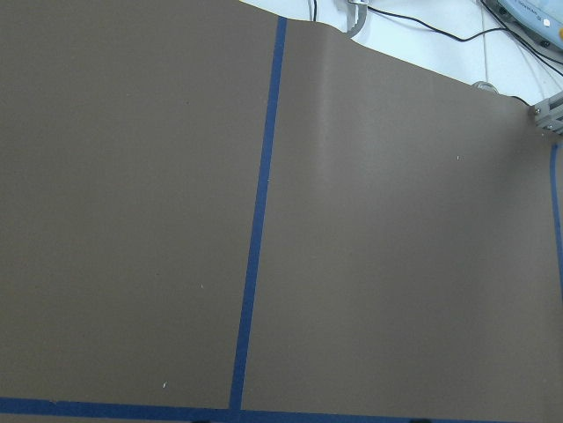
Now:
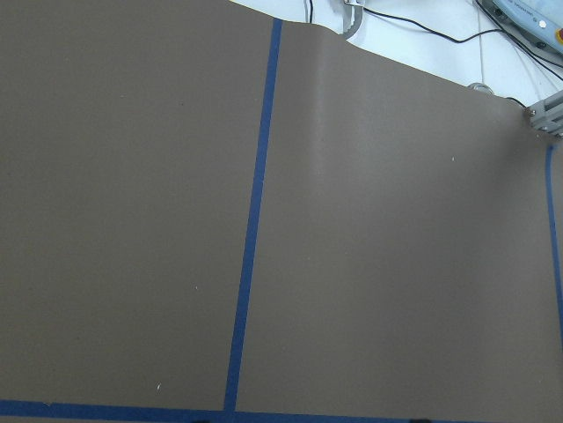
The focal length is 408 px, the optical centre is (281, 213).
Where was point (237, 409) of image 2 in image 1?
[242, 407]
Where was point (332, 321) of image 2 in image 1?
[338, 320]
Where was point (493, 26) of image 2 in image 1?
[497, 25]
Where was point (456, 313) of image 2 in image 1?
[461, 312]
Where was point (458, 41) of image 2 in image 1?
[462, 40]
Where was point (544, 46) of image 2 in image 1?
[548, 44]
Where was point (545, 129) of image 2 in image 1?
[550, 127]
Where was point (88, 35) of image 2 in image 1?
[93, 34]
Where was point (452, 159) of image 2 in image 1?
[457, 157]
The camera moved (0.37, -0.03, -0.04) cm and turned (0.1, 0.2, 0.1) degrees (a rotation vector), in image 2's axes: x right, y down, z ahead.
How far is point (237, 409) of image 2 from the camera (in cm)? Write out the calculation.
In image 1: (242, 407)
Lens distortion: small
Corrected for the turn = (242, 407) rotated by (-0.1, -0.2, -0.1) degrees = (241, 408)
Shift in x = 241 - 237 = 4 px, too small to triangulate
Depth: about 34.0 cm
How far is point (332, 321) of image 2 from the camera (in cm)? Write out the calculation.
In image 1: (338, 320)
Lens distortion: small
Corrected for the turn = (338, 320) rotated by (-0.1, -0.2, -0.1) degrees = (337, 321)
Shift in x = 337 - 332 = 5 px, too small to triangulate
Depth: about 38.9 cm
